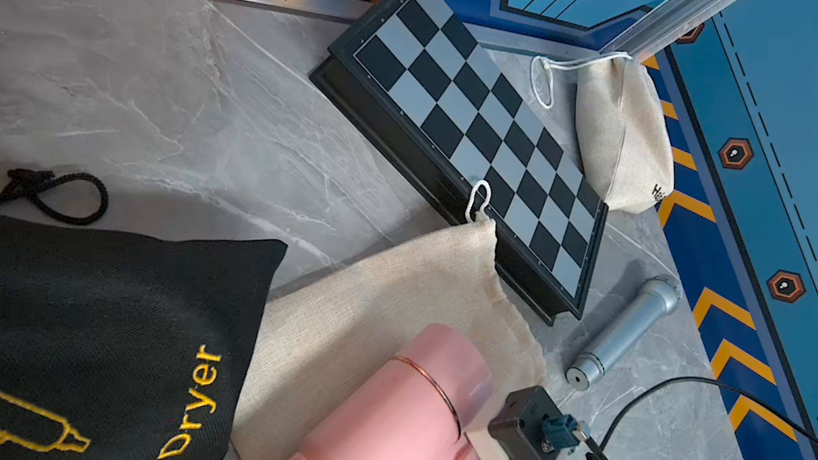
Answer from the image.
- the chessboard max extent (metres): 0.31
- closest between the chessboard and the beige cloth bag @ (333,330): beige cloth bag
